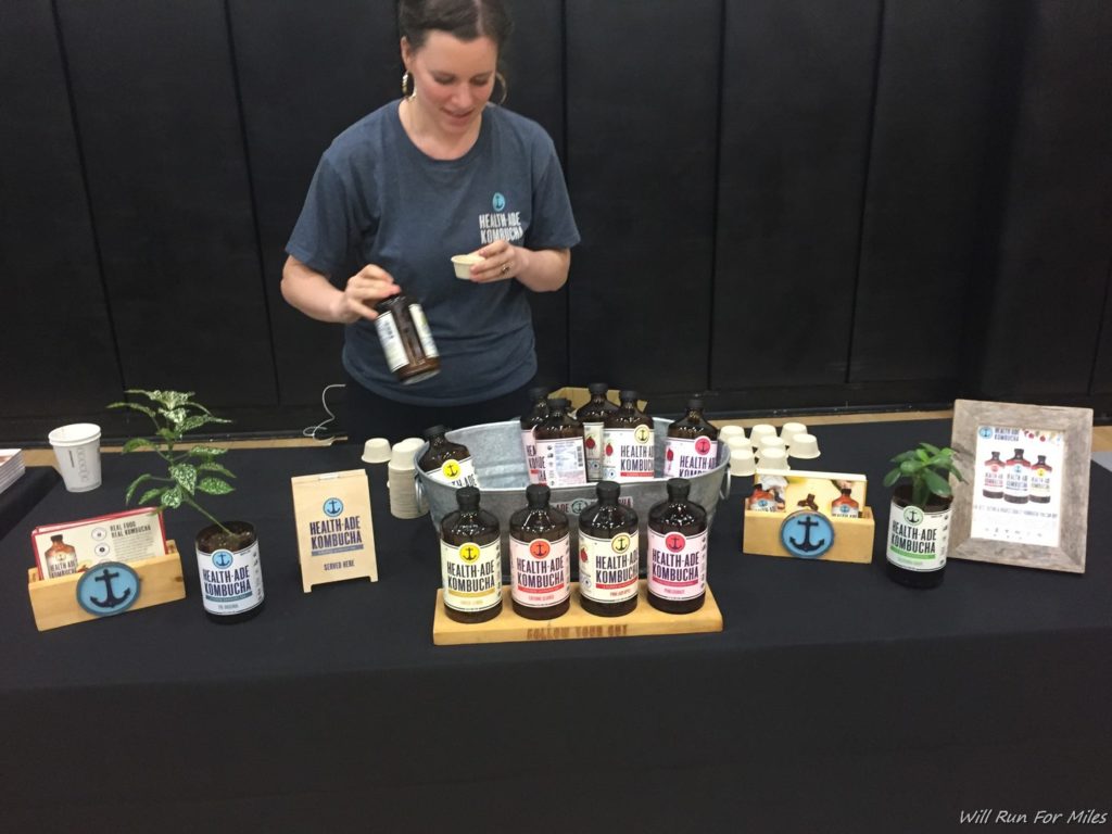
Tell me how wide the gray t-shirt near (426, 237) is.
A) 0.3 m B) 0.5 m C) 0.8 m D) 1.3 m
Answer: B
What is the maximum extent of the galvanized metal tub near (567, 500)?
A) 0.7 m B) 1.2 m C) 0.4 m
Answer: C
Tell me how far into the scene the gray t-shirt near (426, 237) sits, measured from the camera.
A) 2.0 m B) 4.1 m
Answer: A
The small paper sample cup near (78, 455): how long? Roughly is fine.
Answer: 0.1 m
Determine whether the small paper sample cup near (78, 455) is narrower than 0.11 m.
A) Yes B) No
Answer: A
